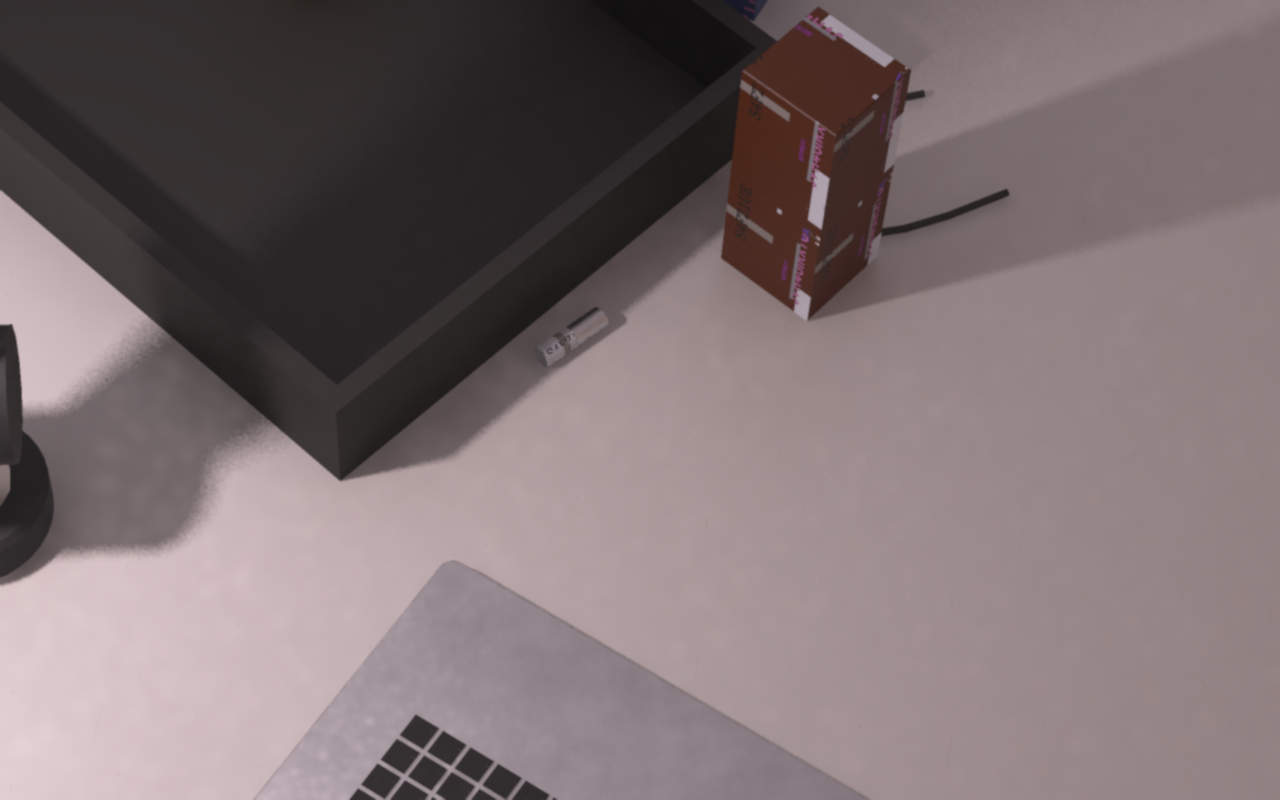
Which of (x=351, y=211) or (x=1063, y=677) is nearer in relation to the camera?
(x=1063, y=677)

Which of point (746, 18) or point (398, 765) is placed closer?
point (398, 765)

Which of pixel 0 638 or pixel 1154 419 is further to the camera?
pixel 1154 419

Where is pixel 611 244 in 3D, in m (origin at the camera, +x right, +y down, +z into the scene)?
(-0.018, -0.099, 1.973)

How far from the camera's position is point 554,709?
1.787 meters

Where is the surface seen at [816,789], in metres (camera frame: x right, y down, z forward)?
(0.101, 0.222, 1.766)

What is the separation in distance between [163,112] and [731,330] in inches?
15.93

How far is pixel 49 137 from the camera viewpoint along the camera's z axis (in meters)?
2.016

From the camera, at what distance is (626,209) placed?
1.957 metres

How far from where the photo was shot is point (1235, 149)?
206.2 centimetres

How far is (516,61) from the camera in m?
2.071

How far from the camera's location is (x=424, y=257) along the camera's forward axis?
197.6 centimetres

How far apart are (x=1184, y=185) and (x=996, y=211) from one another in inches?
5.08

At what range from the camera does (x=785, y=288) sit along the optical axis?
6.423ft

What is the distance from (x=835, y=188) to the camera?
6.109ft

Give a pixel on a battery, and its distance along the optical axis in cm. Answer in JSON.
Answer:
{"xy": [571, 337], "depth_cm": 193.4}

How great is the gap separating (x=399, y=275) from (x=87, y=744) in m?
0.375

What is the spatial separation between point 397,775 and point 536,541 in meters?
0.183
